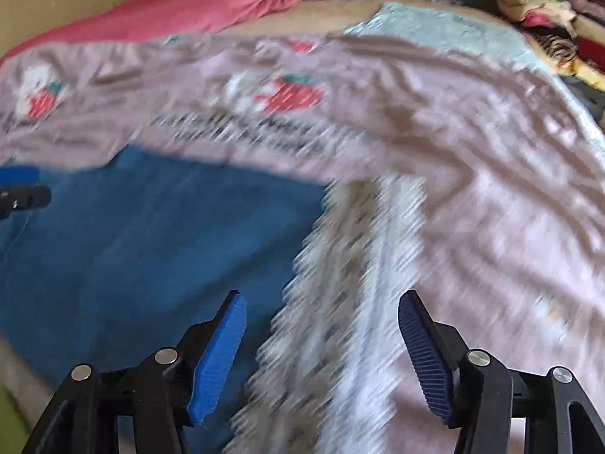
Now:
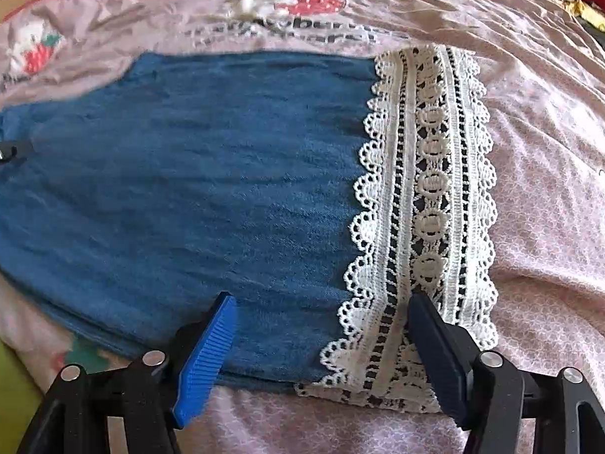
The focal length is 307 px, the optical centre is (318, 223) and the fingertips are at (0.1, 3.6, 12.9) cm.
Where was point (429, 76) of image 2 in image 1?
[366, 212]
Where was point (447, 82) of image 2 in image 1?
[379, 221]
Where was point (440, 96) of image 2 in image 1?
[369, 235]
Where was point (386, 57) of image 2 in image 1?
[334, 188]
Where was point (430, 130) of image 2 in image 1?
[352, 269]
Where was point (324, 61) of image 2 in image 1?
[280, 185]
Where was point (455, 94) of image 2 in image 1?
[383, 234]
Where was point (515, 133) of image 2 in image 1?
[450, 269]
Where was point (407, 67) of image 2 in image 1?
[349, 201]
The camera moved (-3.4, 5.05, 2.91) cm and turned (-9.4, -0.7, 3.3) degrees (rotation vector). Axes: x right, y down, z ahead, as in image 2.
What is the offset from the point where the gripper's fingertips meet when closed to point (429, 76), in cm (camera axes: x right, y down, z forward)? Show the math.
Same point in image 1: (366, 212)
Lens distortion: too large to triangulate
Estimated depth ≈ 15.6 cm
Right of the camera ≈ 6.5 cm
Down from the camera ≈ -8.6 cm
From the fingertips = (right, down, depth) - fingertips = (6.5, -8.6, 15.6) - (0.1, 3.6, 12.9) = (6.4, -12.2, 2.7) cm
Would the fingertips close on that exact spot? no
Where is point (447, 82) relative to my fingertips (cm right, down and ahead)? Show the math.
Same point in image 1: (379, 221)
Lens distortion: too large to triangulate
Estimated depth ≈ 14.8 cm
Right of the camera ≈ 7.2 cm
Down from the camera ≈ -7.9 cm
From the fingertips = (right, down, depth) - fingertips = (7.2, -7.9, 14.8) - (0.1, 3.6, 12.9) = (7.1, -11.5, 1.9) cm
Would the fingertips close on that exact spot? no
